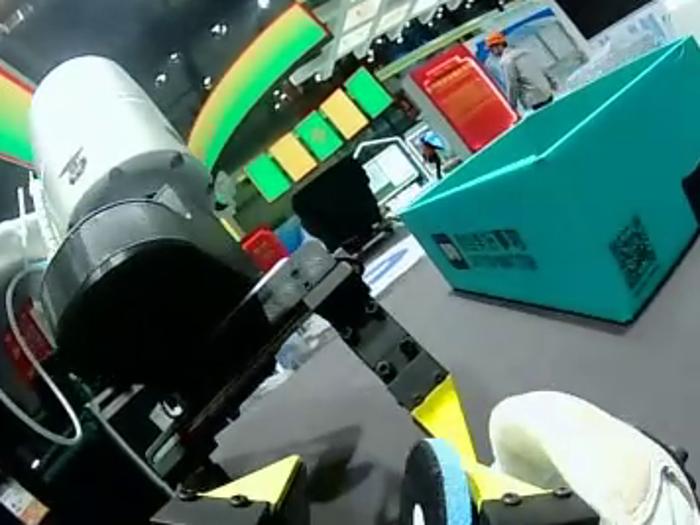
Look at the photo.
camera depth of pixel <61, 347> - 11.4 cm
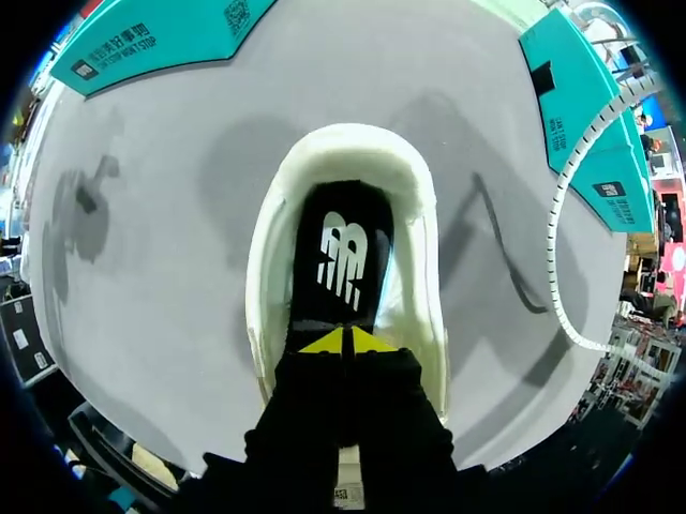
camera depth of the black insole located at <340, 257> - 12.2 cm
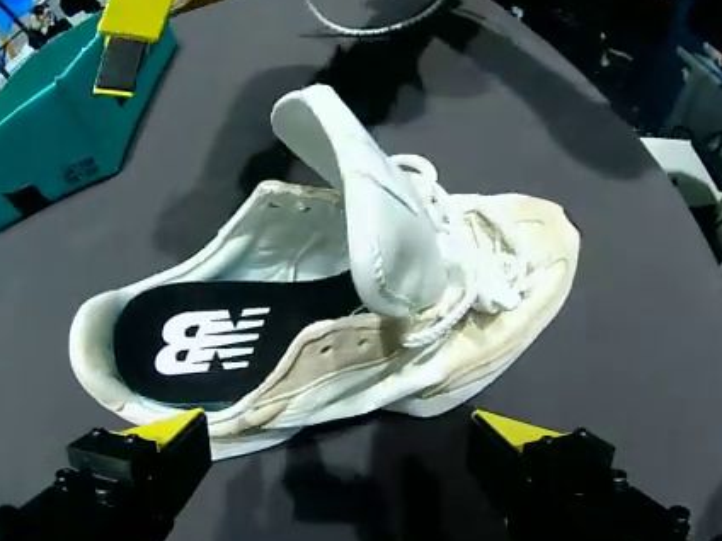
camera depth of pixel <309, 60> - 40.8 cm
